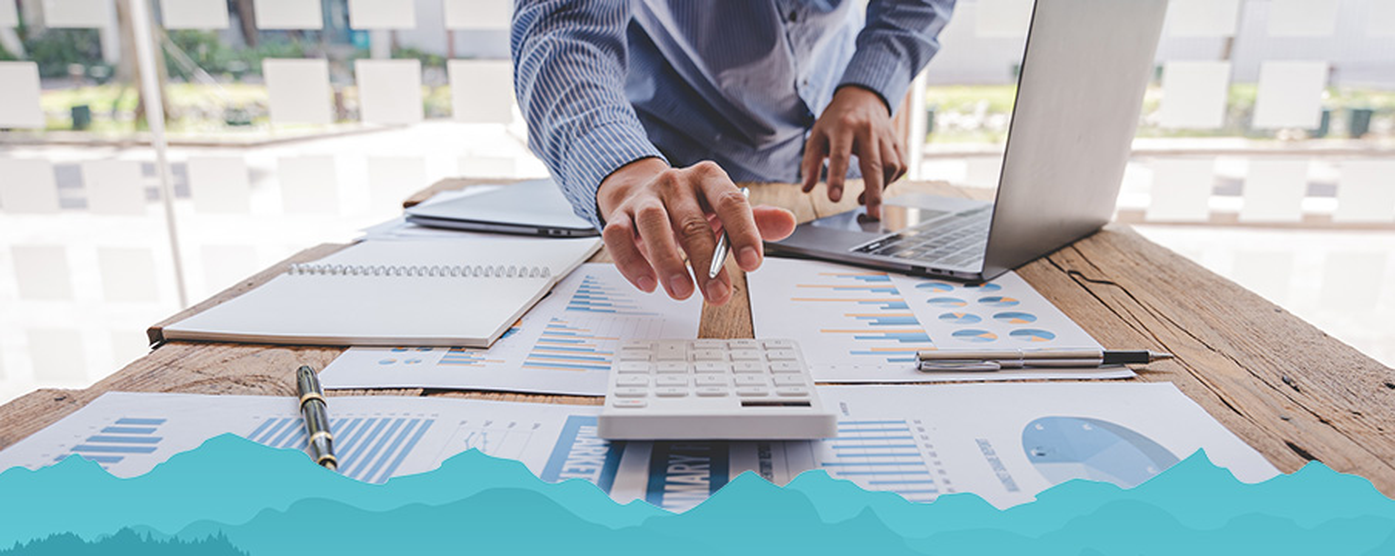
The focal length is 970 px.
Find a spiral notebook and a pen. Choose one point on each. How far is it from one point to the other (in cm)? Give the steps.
Spiral notebook: at (395, 294), depth ~ 60.7 cm
Pen: at (1031, 360), depth ~ 50.2 cm
Offset in the image plane ~ 36.5 cm
Depth offset = 60.7 - 50.2 = 10.5 cm
Distance = sqrt(offset in the image plane**2 + depth offset**2) = sqrt(36.5**2 + 10.5**2) = 38.0 cm
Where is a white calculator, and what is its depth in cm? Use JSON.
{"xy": [712, 393], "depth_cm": 43.0}
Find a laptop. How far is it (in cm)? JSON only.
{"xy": [508, 212], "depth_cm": 84.9}
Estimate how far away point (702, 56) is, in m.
0.930
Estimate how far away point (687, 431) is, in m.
0.410
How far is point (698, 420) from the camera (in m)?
0.410
